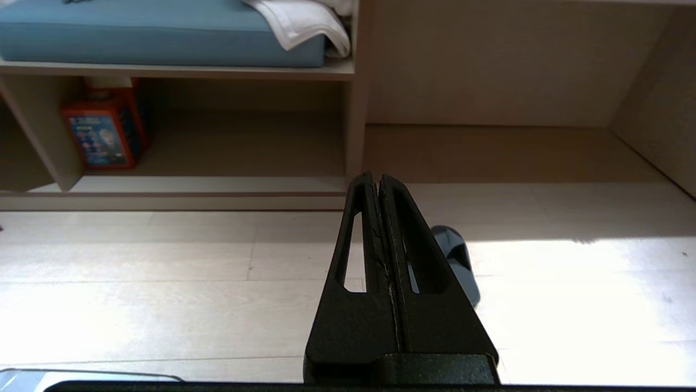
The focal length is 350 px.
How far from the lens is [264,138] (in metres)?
1.207

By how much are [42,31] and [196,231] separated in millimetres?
552

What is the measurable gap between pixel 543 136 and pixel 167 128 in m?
1.466

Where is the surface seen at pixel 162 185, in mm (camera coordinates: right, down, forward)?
(-537, -26, 1006)

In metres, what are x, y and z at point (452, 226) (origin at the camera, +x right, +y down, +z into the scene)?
(0.309, 0.093, 1.049)

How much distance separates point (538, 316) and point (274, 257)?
668 mm

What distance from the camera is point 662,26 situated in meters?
1.289

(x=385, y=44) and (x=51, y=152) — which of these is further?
(x=385, y=44)

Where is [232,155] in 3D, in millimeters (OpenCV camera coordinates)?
(-373, -125, 1124)

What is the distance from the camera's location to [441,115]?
1465 mm

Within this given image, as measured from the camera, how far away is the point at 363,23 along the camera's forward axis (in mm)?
744

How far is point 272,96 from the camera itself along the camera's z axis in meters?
1.321

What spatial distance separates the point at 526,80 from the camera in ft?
4.556

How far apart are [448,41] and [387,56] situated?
0.745 ft

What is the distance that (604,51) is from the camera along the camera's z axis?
1337mm

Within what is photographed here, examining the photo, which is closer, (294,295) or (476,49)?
(294,295)

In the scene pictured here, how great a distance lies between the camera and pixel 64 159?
95.1 centimetres

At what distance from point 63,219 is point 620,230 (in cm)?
164.8

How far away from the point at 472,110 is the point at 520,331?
37.19 inches

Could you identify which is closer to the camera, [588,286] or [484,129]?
[588,286]

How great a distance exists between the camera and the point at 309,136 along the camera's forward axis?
4.043 ft
